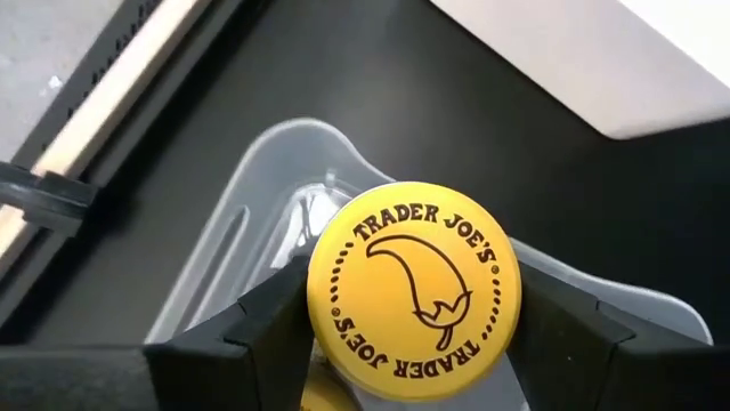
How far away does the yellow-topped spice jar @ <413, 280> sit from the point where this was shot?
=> The yellow-topped spice jar @ <413, 280> sits about 81 mm away.
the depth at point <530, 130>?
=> 236 mm.
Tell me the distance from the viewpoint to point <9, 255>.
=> 170 mm or so.
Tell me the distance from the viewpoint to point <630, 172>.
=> About 241 mm.
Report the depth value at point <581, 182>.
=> It's roughly 237 mm from the lens.
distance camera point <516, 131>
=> Point <516, 131> sits about 235 mm away.
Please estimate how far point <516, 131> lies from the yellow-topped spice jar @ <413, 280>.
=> About 187 mm apart.
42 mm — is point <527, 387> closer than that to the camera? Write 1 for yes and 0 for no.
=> 0
